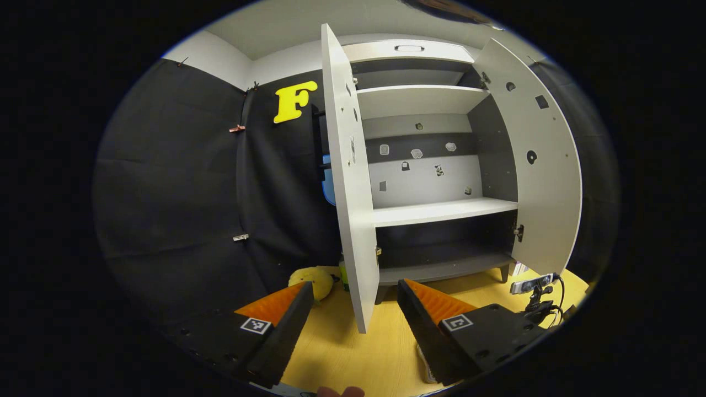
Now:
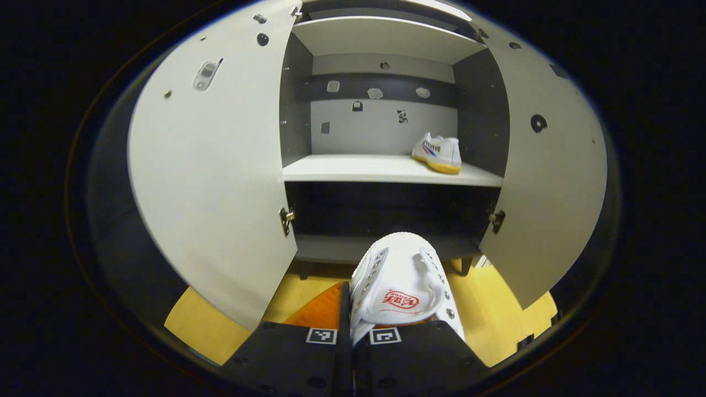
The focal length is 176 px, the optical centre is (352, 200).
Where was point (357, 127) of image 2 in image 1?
[408, 183]
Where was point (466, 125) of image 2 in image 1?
[486, 168]
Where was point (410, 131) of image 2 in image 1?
[447, 181]
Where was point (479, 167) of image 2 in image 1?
[500, 199]
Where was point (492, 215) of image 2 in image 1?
[515, 230]
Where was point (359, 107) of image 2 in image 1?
[407, 166]
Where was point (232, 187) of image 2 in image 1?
[363, 227]
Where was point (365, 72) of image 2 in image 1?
[405, 134]
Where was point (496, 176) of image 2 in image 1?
[512, 202]
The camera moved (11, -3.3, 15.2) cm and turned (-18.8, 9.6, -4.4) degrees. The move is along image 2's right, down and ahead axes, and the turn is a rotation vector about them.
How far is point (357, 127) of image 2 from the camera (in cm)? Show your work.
Same point in image 1: (408, 183)
Lens distortion: too large to triangulate
Depth: about 51.1 cm
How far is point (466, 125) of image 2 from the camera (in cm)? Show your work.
Same point in image 1: (486, 168)
Lens distortion: too large to triangulate
Depth: about 42.1 cm
